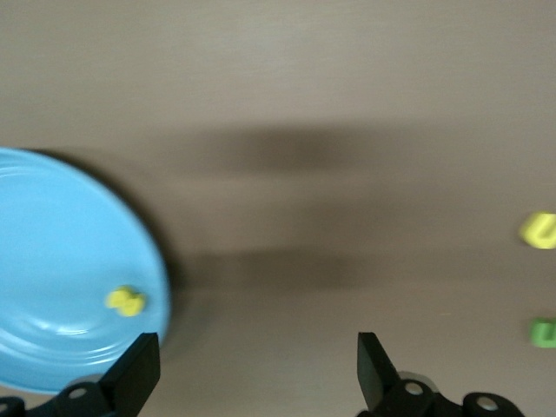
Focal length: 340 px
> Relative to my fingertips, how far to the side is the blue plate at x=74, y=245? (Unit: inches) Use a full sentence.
The horizontal offset in the image from the tool tip to the blue plate at x=74, y=245 is 5.5 inches left.
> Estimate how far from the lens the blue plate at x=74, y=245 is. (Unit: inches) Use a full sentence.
The depth at the blue plate at x=74, y=245 is 9.5 inches.
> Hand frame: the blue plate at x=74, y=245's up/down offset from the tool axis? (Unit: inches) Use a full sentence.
The vertical component of the blue plate at x=74, y=245's offset from the gripper axis, in the wrist image, is 1.2 inches up.
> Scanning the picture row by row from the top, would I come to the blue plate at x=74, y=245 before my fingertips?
Yes.
